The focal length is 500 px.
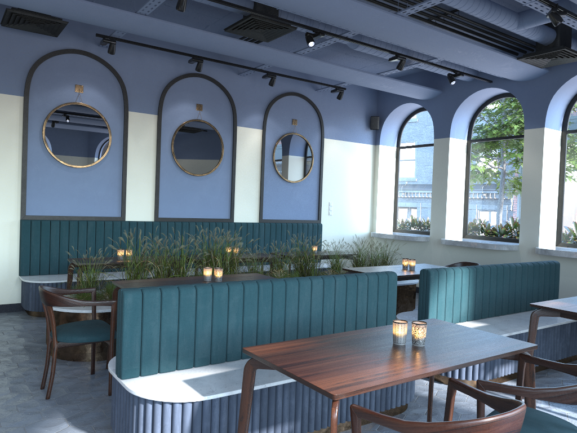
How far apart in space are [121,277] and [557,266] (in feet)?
17.0

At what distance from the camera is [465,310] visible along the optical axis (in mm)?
4564

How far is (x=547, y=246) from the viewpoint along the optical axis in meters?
7.19

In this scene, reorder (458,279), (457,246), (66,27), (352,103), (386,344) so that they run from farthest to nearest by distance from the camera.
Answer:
(352,103) > (457,246) > (66,27) > (458,279) > (386,344)

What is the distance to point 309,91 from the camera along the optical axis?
28.7ft

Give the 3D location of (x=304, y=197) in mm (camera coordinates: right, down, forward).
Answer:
(282, -341, 8778)

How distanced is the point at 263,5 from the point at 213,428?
14.9 feet

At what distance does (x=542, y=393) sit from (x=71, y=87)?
638cm

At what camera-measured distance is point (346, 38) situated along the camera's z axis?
235 inches

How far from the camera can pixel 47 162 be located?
640 centimetres

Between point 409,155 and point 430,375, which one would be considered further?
point 409,155

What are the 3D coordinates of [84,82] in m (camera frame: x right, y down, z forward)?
(-2.70, -1.78, 6.61)

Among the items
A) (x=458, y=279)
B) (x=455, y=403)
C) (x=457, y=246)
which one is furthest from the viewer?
(x=457, y=246)

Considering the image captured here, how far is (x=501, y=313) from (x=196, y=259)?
131 inches

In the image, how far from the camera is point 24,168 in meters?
6.23

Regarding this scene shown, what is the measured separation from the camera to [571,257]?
22.0ft

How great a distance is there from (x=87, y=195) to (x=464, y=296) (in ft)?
16.1

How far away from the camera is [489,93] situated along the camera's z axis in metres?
8.05

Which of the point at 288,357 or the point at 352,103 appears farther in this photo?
the point at 352,103

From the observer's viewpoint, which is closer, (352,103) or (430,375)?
(430,375)

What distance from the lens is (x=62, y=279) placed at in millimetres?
6055

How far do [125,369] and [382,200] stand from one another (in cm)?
758

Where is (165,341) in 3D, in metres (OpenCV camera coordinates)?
(-0.72, 0.73, 2.92)
